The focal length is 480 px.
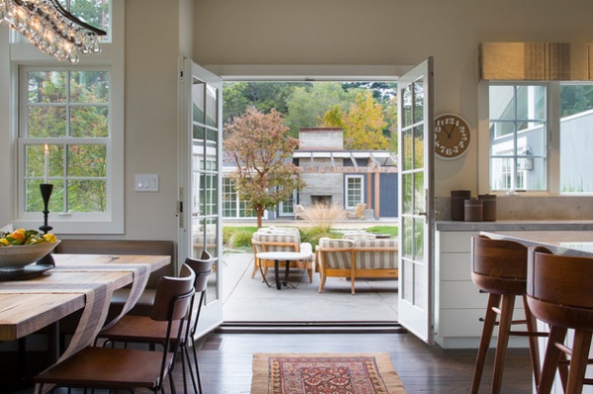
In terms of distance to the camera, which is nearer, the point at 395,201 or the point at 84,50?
the point at 84,50

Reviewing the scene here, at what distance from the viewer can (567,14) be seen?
4273 mm

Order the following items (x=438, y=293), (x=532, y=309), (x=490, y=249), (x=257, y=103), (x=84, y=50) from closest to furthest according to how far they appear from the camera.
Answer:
(x=532, y=309)
(x=490, y=249)
(x=84, y=50)
(x=438, y=293)
(x=257, y=103)

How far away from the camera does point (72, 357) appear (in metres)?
1.94

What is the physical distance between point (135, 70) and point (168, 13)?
528 mm

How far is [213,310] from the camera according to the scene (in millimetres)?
4008

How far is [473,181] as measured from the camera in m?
4.23

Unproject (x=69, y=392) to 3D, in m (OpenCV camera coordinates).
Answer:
(-1.05, 0.91, 2.21)

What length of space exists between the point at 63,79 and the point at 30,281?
247 cm

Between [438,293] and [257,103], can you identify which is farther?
[257,103]

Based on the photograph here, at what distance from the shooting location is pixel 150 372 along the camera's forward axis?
5.98 feet

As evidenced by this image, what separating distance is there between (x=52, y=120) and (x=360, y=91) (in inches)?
489

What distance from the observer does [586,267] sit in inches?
59.6

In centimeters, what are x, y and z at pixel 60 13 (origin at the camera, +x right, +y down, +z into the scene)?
(-131, -102, 265)

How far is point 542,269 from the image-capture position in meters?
1.64

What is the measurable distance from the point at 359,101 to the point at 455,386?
42.9 feet

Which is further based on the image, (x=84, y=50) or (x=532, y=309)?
(x=84, y=50)

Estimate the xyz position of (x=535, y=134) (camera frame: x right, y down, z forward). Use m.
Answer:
(2.18, -0.57, 4.36)

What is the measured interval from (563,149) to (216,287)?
339 cm

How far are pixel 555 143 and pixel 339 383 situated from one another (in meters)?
2.93

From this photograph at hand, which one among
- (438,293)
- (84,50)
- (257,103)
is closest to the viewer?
(84,50)

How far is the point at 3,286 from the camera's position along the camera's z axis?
193cm

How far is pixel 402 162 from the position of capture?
426cm
